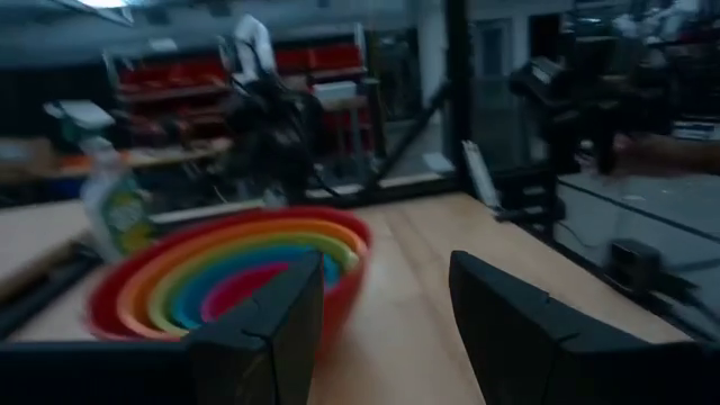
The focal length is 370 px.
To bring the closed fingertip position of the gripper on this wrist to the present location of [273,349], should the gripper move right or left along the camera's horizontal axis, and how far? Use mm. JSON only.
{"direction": "left", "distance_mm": 24}

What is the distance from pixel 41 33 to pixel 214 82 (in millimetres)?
1772

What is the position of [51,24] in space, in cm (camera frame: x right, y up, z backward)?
(-330.9, 193.4, -383.6)

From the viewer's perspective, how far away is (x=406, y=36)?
464.0 centimetres

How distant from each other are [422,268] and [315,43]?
4.08 metres

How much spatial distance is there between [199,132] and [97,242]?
351.9 centimetres

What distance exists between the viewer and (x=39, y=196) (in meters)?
3.13

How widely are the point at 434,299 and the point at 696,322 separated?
0.24 m

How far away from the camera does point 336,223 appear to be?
424 mm

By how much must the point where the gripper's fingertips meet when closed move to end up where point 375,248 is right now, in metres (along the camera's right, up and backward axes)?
(0.010, -0.049, -0.484)

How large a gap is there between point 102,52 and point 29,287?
4.49 metres

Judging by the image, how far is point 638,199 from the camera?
9.903 feet

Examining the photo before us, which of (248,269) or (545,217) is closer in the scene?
(248,269)

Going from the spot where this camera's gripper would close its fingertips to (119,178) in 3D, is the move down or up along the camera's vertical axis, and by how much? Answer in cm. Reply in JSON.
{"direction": "up", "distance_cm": 7.0}

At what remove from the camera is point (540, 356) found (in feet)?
0.21

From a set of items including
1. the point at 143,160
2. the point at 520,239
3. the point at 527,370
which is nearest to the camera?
the point at 527,370

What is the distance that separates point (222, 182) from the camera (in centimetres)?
53.1

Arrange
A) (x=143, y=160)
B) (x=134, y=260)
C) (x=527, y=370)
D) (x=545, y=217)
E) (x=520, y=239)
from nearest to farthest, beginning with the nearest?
1. (x=527, y=370)
2. (x=134, y=260)
3. (x=520, y=239)
4. (x=545, y=217)
5. (x=143, y=160)

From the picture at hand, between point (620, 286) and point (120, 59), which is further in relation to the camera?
point (120, 59)

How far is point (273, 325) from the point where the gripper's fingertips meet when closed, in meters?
0.05

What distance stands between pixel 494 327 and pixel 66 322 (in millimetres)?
600

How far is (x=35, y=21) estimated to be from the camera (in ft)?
12.44

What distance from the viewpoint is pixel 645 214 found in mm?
2759

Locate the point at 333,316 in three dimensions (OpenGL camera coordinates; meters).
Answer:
(-0.024, -0.092, -0.304)

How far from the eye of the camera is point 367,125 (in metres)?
3.75

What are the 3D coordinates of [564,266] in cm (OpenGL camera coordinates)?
(25.9, -7.7, -46.5)

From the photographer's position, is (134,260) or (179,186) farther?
(179,186)
